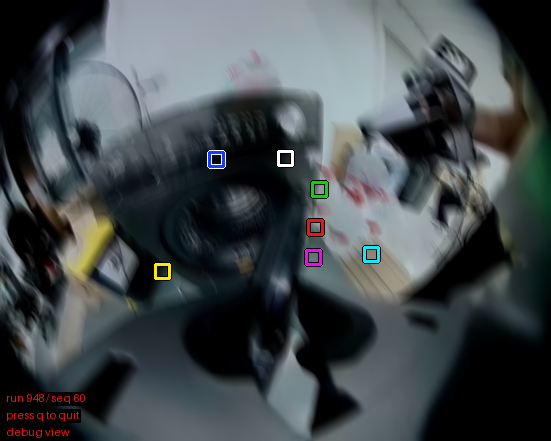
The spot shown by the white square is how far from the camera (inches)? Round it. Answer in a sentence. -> It's 12 inches away.
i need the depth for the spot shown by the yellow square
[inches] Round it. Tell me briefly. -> 31 inches, roughly.
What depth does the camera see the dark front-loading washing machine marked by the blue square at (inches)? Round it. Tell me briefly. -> 9 inches or so.
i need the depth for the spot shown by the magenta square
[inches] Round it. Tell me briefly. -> 34 inches, roughly.
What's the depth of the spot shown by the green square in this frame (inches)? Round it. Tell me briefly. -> Maybe 37 inches.
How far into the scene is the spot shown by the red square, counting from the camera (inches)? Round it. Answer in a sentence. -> The camera is 44 inches from the spot shown by the red square.
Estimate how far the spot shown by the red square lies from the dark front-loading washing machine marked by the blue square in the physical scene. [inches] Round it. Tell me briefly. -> Roughly 40 inches in a straight line.
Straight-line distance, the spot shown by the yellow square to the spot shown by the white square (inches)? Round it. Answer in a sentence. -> They're about 47 inches apart.
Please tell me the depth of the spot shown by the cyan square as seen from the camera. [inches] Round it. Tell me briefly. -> Close to 39 inches.
